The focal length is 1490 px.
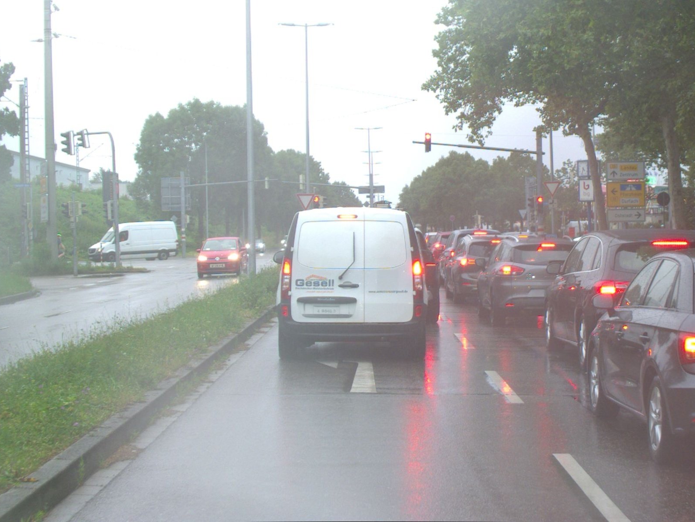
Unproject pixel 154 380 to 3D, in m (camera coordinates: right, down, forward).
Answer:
(-1.65, 1.02, 12.78)

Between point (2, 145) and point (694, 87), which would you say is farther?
point (2, 145)

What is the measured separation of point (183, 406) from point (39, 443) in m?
3.63

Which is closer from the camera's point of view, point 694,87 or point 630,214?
point 694,87

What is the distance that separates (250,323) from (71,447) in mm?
11008

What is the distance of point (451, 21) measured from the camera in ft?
200

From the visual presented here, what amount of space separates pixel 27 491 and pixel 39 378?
15.5ft

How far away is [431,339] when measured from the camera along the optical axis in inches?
677

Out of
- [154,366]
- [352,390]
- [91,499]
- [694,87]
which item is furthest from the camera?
[694,87]

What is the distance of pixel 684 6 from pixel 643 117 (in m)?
10.3

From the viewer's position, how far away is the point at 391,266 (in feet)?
55.9

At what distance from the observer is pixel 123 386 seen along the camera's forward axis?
12.6 metres

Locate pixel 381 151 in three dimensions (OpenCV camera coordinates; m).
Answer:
(0.38, -1.24, 17.02)

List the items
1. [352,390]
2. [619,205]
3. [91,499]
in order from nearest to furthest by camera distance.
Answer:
1. [91,499]
2. [352,390]
3. [619,205]

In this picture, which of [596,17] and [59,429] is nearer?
[59,429]

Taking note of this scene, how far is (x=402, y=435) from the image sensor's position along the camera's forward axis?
1701 cm

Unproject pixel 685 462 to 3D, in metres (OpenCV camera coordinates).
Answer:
(2.11, 1.25, 9.28)

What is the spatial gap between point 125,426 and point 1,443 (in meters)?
1.76

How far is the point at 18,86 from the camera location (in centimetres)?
4538

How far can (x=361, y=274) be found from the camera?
1704cm

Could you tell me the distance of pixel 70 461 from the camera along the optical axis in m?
8.86

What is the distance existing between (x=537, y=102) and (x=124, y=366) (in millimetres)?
55269

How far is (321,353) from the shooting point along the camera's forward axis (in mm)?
17147
